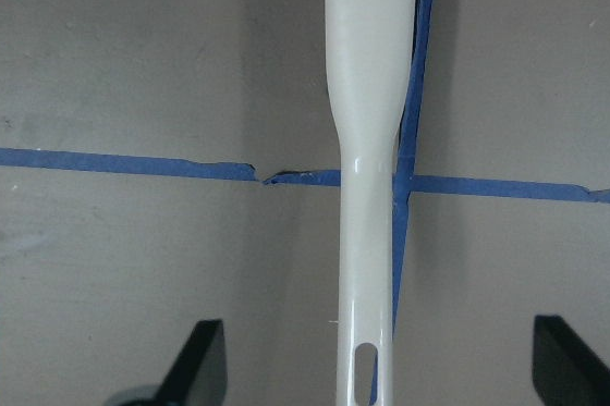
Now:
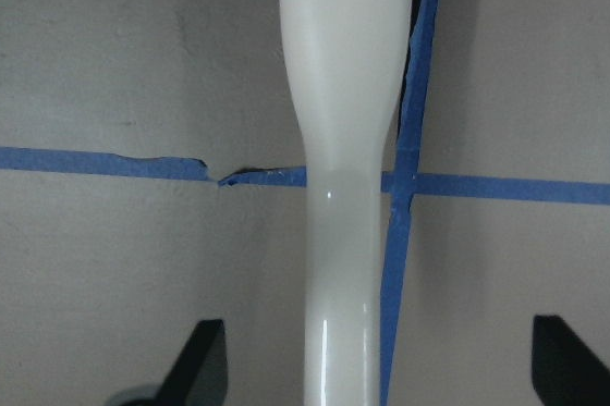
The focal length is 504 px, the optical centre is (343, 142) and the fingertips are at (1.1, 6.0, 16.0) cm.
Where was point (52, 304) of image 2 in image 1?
[123, 282]
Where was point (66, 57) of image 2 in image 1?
[155, 86]
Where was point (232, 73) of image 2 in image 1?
[278, 99]
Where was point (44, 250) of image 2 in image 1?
[122, 238]
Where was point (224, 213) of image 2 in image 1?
[266, 207]
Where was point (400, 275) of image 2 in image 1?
[400, 258]
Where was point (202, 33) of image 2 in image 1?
[257, 70]
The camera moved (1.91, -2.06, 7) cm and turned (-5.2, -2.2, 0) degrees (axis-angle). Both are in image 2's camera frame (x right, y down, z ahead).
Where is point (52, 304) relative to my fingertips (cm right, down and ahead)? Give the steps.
Same point in image 1: (123, 282)
Lens distortion: small
With the camera's turn undone = (123, 282) rotated by (5.2, 2.2, 0) degrees = (150, 232)
Disparity in x = 150 - 52 = 98 px
Pixels from centre = 150 - 343 = -193 px
Depth = (focal length · move right - pixels from centre · move ahead) / disparity = (504 · 1.91 - (-193) · 7) / 98 = (962.64 - (-1351)) / 98 = 2313.64 / 98 = 23.6 cm
Right of the camera = (x - centre x) · depth / focal length = (52 - 343) · 23.6 / 504 = -13.6 cm
Down from the camera = (y - centre y) · depth / focal length = (304 - 142) · 23.6 / 504 = 7.6 cm
Offset = (right, down, depth) - fingertips = (-13.6, 7.6, 23.6) - (1.1, 6.0, 16.0) = (-14.7, 1.6, 7.6) cm
If I closed now, would that point be between the fingertips? no
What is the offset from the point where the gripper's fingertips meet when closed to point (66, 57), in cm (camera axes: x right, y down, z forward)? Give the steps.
Same point in image 1: (155, 86)
Lens distortion: small
With the camera's turn undone = (155, 86) rotated by (5.2, 2.2, 0) degrees = (174, 40)
Disparity in x = 174 - 66 = 108 px
Pixels from centre = 174 - 343 = -169 px
Depth = (focal length · move right - pixels from centre · move ahead) / disparity = (504 · 1.91 - (-169) · 7) / 108 = (962.64 - (-1183)) / 108 = 2145.64 / 108 = 19.9 cm
Right of the camera = (x - centre x) · depth / focal length = (66 - 343) · 19.9 / 504 = -10.9 cm
Down from the camera = (y - centre y) · depth / focal length = (57 - 142) · 19.9 / 504 = -3.4 cm
Offset = (right, down, depth) - fingertips = (-10.9, -3.4, 19.9) - (1.1, 6.0, 16.0) = (-12.0, -9.4, 3.9) cm
If I closed now, would that point be between the fingertips? no
